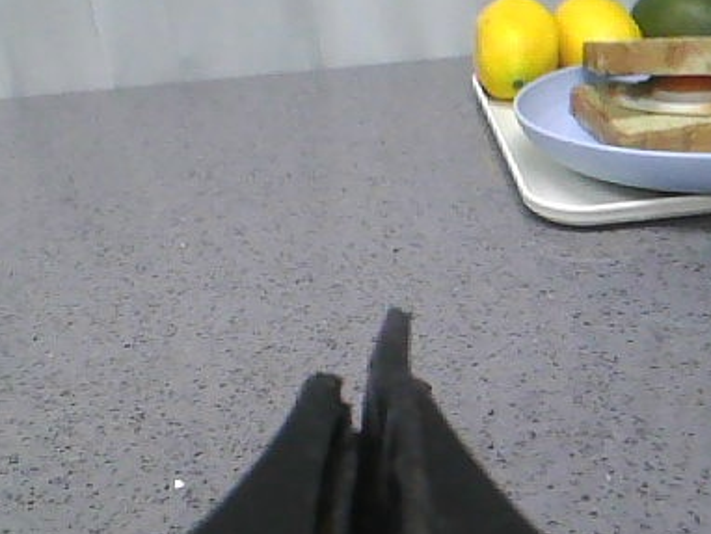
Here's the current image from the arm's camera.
In camera coordinates, the spot at pixel [661, 440] has a depth of 0.333 meters.
Along the optical axis, the spot at pixel [462, 112] is offset behind the spot at pixel [69, 244] by 0.132 meters.
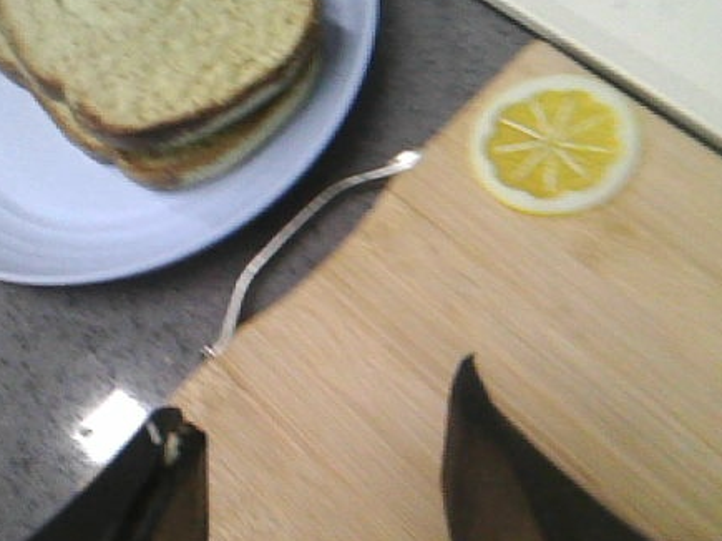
In camera coordinates, the spot at pixel [309, 72] has a depth of 0.320 meters.
Along the optical axis, the spot at pixel [448, 15] is offset behind the spot at pixel [125, 478] by 0.257 meters.
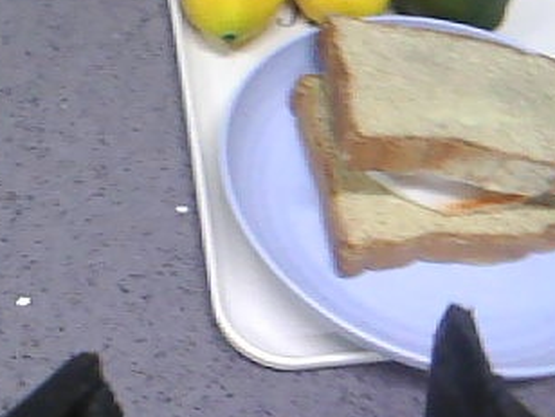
In camera coordinates, the spot at pixel [107, 64] has a depth of 0.466 meters.
